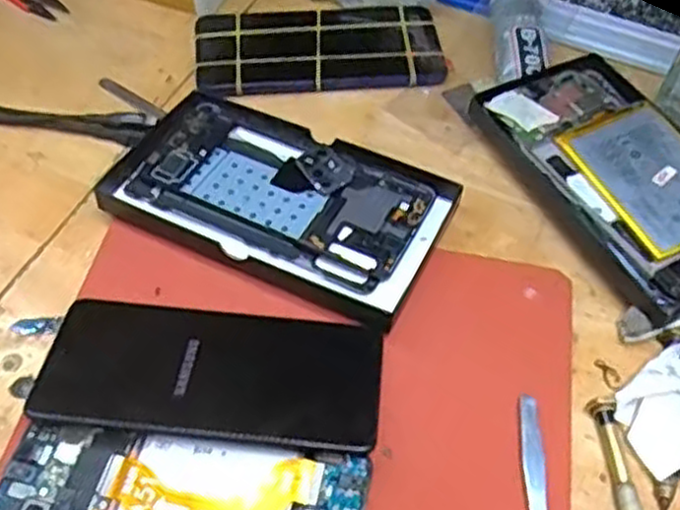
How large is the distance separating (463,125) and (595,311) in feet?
0.48

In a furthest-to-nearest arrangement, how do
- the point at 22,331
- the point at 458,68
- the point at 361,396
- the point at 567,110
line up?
the point at 458,68
the point at 567,110
the point at 22,331
the point at 361,396

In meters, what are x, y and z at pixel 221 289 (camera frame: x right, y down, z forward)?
(-0.060, 0.018, 0.389)

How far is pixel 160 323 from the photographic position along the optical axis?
37.9 centimetres

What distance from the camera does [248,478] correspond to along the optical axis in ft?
1.09

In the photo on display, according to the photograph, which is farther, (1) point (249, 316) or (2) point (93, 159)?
(2) point (93, 159)

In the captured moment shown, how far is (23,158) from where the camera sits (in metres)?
0.46

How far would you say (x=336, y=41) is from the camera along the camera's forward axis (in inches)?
20.24

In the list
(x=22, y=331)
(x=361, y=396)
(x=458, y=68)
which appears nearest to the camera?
(x=361, y=396)

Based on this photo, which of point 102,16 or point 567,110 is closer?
point 567,110

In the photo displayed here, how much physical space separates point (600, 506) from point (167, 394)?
0.20 metres

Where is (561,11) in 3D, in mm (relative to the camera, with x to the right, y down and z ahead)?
(148, -163, 518)

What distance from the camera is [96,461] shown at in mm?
339

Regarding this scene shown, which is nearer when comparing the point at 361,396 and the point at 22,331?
the point at 361,396

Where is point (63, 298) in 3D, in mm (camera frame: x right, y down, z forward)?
(-144, 23, 402)

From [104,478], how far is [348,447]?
106 mm

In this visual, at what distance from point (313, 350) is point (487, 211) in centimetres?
14.4

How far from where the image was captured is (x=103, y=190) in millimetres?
426

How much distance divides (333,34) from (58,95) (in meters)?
0.18

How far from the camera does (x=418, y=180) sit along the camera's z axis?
0.45 m

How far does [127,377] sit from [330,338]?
0.318ft

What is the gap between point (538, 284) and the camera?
407mm

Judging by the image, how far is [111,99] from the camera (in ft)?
1.62
